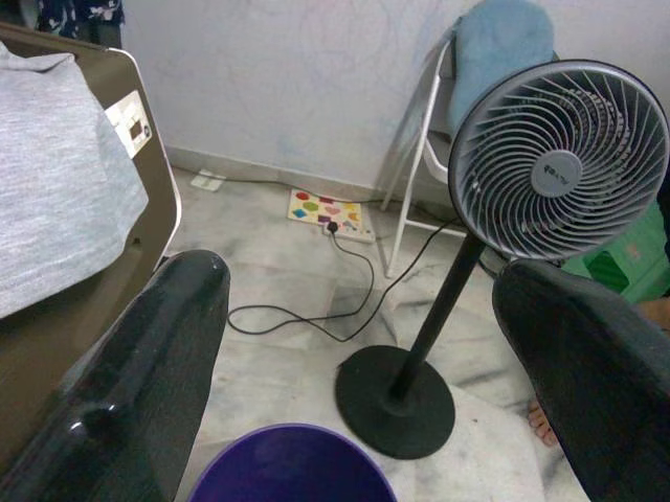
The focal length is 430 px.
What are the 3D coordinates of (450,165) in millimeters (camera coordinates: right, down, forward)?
(153, -112, 562)

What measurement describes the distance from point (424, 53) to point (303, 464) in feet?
4.03

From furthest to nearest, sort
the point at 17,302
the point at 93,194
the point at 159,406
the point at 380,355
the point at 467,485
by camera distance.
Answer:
the point at 380,355, the point at 467,485, the point at 93,194, the point at 17,302, the point at 159,406

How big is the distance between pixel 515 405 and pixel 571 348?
1168mm

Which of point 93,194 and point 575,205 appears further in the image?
point 575,205

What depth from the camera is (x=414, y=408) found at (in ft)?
3.22

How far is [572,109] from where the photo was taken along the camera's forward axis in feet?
1.66

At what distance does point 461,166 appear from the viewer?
0.55 m

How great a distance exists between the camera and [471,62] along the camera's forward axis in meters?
1.24

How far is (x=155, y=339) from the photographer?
0.209 feet

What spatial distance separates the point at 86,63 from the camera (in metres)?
0.37

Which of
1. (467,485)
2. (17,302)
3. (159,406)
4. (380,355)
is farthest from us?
(380,355)

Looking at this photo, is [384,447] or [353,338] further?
[353,338]

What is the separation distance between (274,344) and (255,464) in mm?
461

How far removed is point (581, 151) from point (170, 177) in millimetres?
501

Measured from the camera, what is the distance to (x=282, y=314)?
1130mm

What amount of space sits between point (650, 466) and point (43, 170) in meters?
0.30

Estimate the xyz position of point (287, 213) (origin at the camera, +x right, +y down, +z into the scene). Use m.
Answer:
(-0.165, -0.126, 1.463)

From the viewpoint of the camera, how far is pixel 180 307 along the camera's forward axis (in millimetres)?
72

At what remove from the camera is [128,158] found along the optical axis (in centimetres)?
35.3

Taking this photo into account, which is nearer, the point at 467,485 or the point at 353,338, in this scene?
the point at 467,485

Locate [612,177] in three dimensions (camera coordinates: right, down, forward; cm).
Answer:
(35.1, -9.3, 53.1)

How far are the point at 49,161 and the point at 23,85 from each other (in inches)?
2.60
